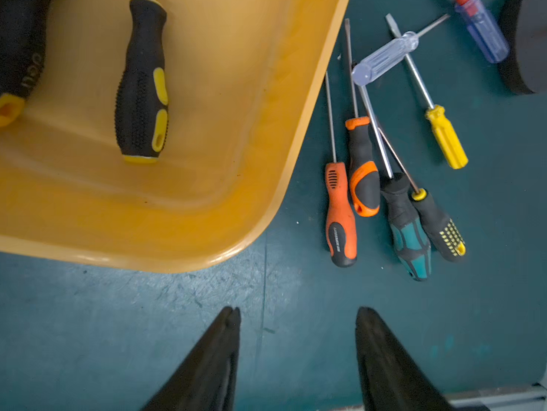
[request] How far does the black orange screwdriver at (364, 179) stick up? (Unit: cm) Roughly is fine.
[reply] 2 cm
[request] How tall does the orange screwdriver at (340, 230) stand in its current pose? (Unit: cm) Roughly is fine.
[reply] 2 cm
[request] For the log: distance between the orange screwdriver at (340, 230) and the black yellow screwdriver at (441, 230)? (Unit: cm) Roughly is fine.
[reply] 11 cm
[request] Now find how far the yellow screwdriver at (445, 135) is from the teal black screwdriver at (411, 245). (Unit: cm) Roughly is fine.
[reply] 10 cm
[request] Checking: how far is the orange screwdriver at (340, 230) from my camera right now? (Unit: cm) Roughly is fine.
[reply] 20 cm
